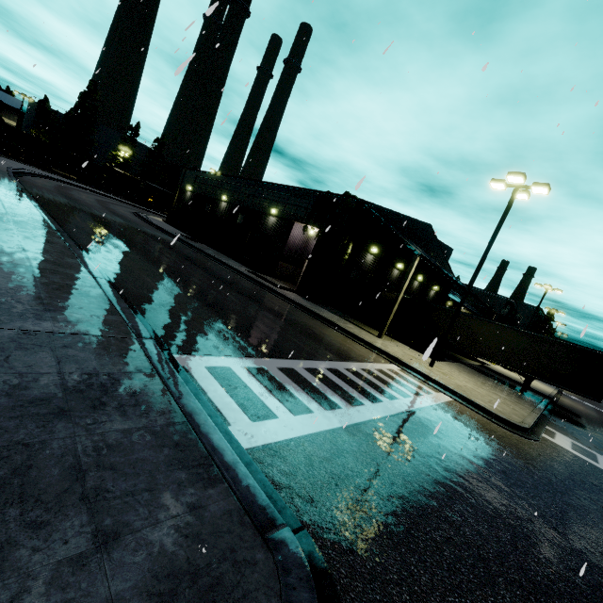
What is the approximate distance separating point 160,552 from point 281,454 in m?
2.35

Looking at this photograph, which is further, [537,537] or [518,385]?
[518,385]

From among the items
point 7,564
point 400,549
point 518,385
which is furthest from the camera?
point 518,385

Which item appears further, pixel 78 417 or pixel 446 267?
pixel 446 267

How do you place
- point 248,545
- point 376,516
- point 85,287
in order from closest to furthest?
point 248,545, point 376,516, point 85,287

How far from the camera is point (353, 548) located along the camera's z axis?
3496 mm

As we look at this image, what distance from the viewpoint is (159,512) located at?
8.94 feet

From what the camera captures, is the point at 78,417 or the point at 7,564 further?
the point at 78,417

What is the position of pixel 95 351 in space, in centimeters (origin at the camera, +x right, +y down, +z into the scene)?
(-325, 80, 477)

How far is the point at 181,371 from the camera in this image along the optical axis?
18.5ft

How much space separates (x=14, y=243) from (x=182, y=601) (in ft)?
32.5

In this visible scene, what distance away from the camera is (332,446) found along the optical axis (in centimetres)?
538

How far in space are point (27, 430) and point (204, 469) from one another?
70.3 inches

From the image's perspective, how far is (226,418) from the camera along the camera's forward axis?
4914 millimetres

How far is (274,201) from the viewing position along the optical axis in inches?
1067

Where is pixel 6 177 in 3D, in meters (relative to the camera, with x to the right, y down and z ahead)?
(-20.27, -8.50, 20.69)

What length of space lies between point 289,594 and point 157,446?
1.98 metres

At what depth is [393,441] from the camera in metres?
6.50

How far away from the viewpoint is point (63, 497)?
2.52 metres

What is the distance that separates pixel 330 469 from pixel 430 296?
3436 centimetres

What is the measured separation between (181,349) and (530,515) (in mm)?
7763

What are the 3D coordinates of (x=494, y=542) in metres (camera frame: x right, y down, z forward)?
(2.95, 3.68, 4.61)

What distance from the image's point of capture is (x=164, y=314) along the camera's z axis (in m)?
8.34
